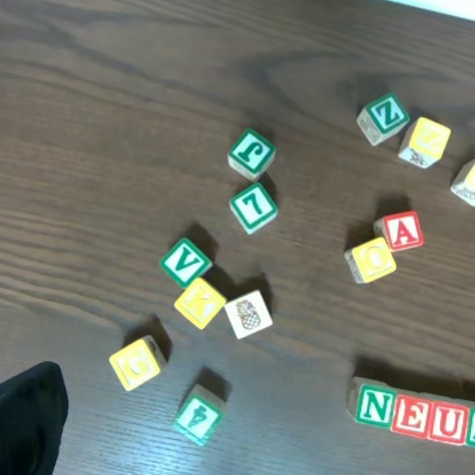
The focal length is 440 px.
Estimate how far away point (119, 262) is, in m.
0.373
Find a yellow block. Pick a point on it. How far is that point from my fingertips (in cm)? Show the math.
Where the fingertips would meet: pixel (268, 388), depth: about 9.5 cm
Yellow block: pixel (200, 301), depth: about 34.3 cm
Ahead = object depth - fingertip depth = 34.3 - 9.5 = 24.8 cm
Right of the fingertips: about -5.7 cm
Down from the fingertips: about 1.9 cm
Distance = sqrt(ahead^2 + right^2 + down^2) = sqrt(24.8^2 + (-5.7)^2 + 1.9^2) = 25.5 cm
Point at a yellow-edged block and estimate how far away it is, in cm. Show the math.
Pixel: (138, 361)
Opposite edges: (127, 345), (148, 379)
Apparent size = sqrt((148 - 127)^2 + (379 - 345)^2) = 40 px
Actual size: about 3.1 cm
Distance = focal length * actual size / apparent size = 440 * 3.1 / 40 = 34.1 cm
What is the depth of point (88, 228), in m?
0.375
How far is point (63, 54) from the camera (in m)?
0.394
